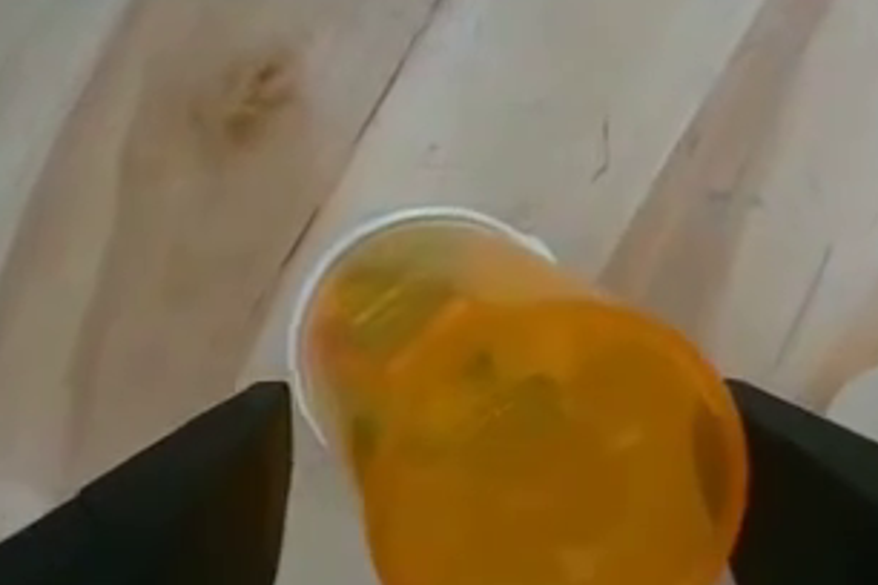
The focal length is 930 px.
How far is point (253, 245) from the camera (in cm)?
14.6
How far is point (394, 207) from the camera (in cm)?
14.9
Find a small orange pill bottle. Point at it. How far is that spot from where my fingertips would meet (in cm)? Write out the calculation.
Where the fingertips would meet: pixel (505, 415), depth ≈ 11.0 cm
Small orange pill bottle: pixel (526, 457), depth ≈ 8.5 cm
Ahead = object depth − fingertip depth = 8.5 − 11.0 = -2.5 cm
Right of the fingertips ≈ 0.0 cm
Down from the fingertips ≈ 0.0 cm
Straight-line distance = √(ahead² + right² + down²) = √((-2.5)² + 0.0² + 0.0²) = 2.5 cm
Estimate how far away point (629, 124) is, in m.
0.16
